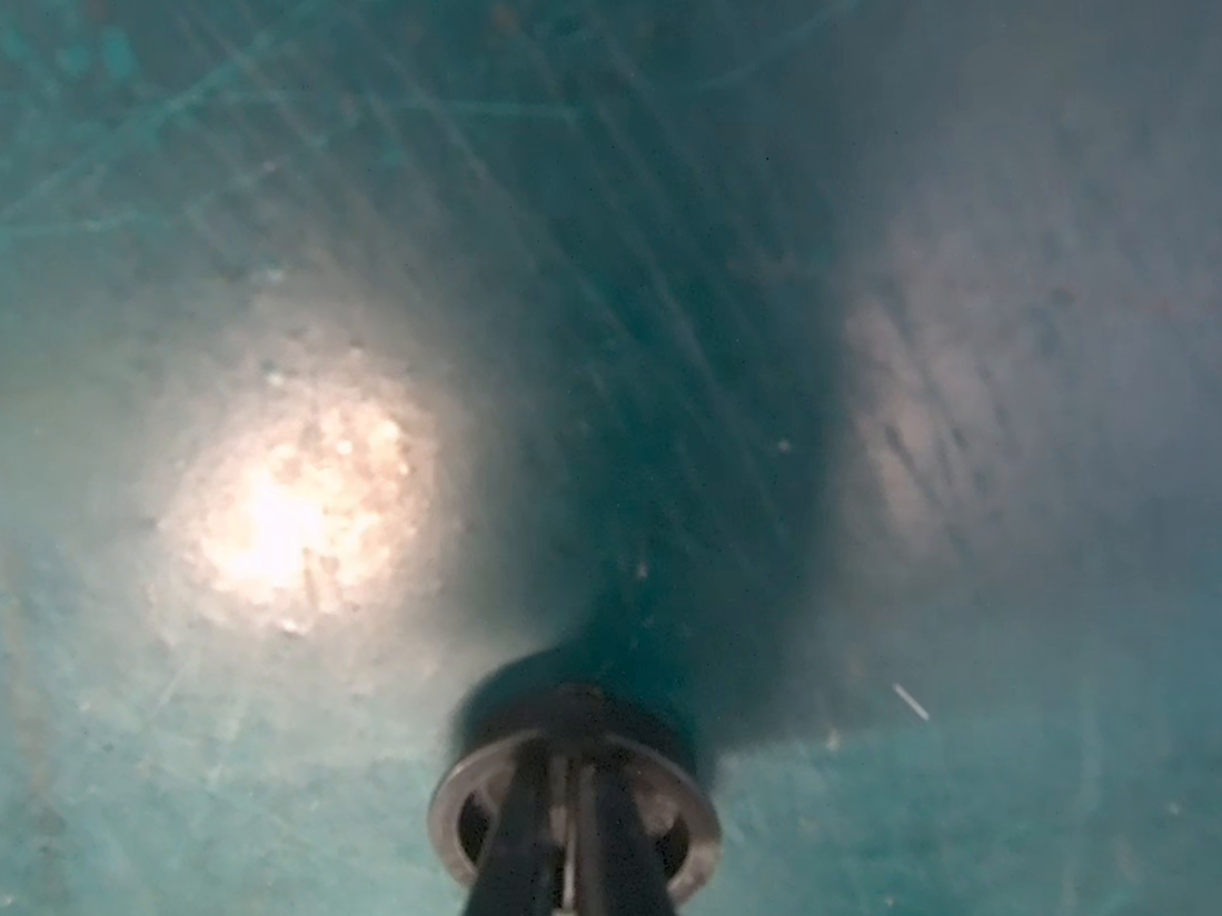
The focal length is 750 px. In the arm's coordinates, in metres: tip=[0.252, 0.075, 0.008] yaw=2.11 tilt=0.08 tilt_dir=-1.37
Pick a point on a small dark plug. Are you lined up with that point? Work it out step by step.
Small dark plug: at (689, 825)
Going straight down, the gripper lands at: (547, 791)
Offset right in the image ≈ 0.018 m
Offset up in the image ≈ 0.001 m
Image right, in the arm's axes = (cos(yaw), sin(yaw)) = (cos(2.11), sin(2.11)) = (-0.513, 0.858)
Image up, in the arm's axes = (-sin(yaw), cos(yaw)) = (-0.858, -0.513)
Move = offset right × image right + offset up × image up = 0.018 × (-0.513, 0.858) + 0.001 × (-0.858, -0.513) = (-0.010, 0.015) m
Target = tip + move = (0.252, 0.075) + (-0.010, 0.015) = (0.242, 0.090) m
Length of the move = √((-0.010)² + 0.015²) = 0.018 m
Lined up (within 0.02 m)? 0.018 < 0.02, so yes
